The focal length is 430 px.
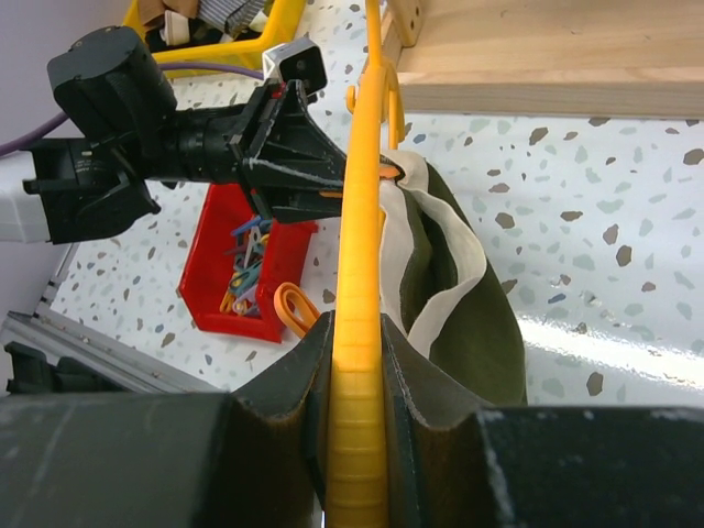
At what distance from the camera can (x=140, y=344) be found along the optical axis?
602 mm

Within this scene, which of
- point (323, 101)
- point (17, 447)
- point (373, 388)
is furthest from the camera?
point (323, 101)

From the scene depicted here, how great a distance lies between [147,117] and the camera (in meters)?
0.303

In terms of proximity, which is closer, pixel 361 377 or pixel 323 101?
pixel 361 377

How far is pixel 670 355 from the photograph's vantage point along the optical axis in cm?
35.6

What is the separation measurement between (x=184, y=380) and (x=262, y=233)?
0.213 metres

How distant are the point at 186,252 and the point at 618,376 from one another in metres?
0.549

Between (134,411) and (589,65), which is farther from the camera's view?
(589,65)

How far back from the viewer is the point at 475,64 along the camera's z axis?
51.6cm

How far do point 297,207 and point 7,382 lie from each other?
39.5 centimetres

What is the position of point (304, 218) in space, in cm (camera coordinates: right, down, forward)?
(-4.4, -4.1, 33.9)

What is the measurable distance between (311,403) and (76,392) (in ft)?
2.003

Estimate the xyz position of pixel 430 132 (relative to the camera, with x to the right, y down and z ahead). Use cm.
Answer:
(8.4, -16.6, 51.9)

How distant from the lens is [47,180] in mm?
314

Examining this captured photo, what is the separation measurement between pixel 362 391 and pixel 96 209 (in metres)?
0.324

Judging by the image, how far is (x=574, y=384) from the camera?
378 mm

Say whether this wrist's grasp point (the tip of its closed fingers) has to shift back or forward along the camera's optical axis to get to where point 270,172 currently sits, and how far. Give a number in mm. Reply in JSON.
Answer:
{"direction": "forward", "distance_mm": 151}

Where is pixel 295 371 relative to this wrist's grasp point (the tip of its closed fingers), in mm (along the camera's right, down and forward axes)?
(-12, 4, -57)

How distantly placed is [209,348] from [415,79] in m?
0.409

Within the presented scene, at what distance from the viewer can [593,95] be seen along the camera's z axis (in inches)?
16.38

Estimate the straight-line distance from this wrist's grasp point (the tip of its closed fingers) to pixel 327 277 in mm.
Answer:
366

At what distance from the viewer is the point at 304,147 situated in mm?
315

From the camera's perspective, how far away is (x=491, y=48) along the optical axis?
51.4cm

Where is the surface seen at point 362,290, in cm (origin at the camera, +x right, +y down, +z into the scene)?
(0.0, 0.5, 10.7)

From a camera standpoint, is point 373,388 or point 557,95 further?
point 557,95

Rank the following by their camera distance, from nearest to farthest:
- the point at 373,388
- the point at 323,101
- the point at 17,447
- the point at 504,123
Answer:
1. the point at 17,447
2. the point at 373,388
3. the point at 504,123
4. the point at 323,101

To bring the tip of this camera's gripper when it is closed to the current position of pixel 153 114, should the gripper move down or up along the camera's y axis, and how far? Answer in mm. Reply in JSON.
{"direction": "up", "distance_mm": 129}
